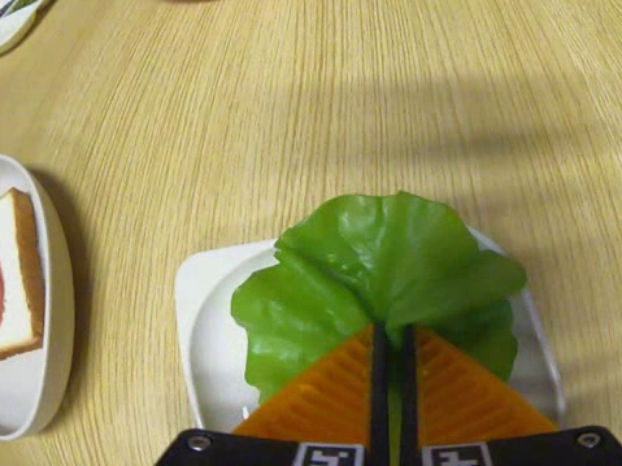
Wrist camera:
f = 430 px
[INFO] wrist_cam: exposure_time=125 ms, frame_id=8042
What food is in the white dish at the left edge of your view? A slice of bread
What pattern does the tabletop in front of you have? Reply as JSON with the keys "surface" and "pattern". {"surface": "tabletop", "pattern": "wood grain"}
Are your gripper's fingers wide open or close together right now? Close together
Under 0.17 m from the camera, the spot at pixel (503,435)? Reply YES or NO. YES
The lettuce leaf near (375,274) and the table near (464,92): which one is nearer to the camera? lettuce leaf
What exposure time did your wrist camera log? 125 ms
